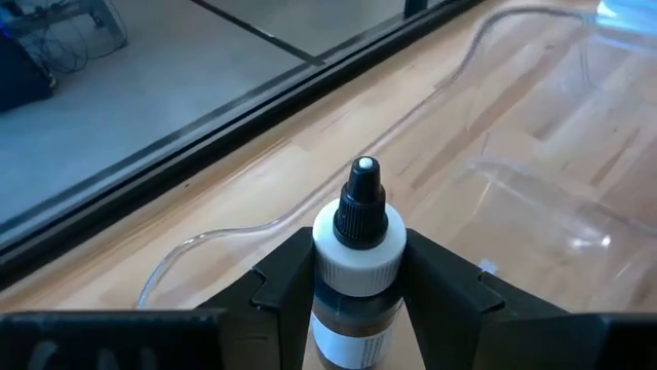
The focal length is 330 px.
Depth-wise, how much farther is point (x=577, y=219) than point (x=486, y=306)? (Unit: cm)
That's about 16.1 cm.
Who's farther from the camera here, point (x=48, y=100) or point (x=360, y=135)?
Point (x=48, y=100) is further away.
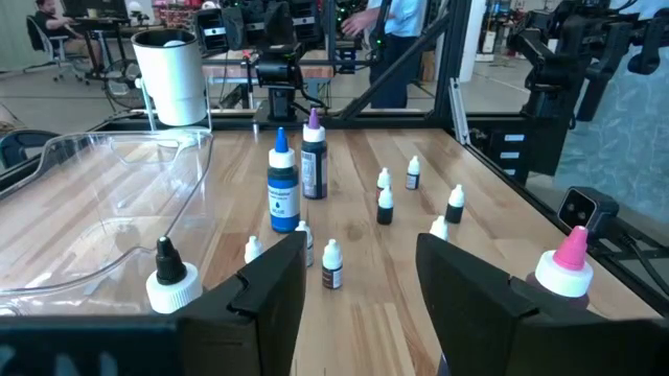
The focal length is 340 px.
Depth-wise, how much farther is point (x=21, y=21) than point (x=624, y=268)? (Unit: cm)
That's about 381.7 cm.
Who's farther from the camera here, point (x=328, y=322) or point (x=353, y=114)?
Point (x=353, y=114) is further away.
